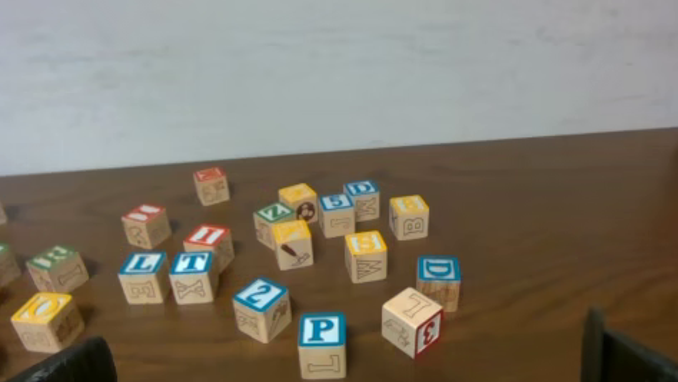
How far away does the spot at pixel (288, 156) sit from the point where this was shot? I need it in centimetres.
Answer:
62.2
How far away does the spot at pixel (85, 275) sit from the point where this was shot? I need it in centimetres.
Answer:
39.8
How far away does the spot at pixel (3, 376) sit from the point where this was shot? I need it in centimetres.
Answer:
31.1
